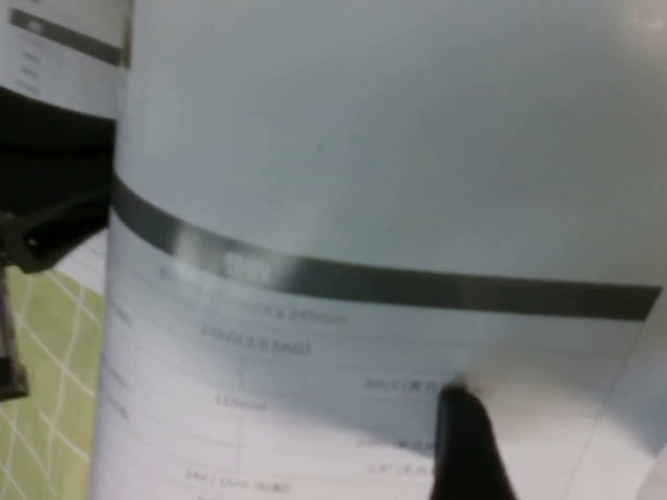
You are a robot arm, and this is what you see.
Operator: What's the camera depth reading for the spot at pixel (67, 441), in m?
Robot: about 0.356 m
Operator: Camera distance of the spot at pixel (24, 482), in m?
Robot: about 0.396 m
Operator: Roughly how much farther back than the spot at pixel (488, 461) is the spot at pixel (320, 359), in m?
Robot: about 0.030 m
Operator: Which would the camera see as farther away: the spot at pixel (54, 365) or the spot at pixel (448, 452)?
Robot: the spot at pixel (54, 365)
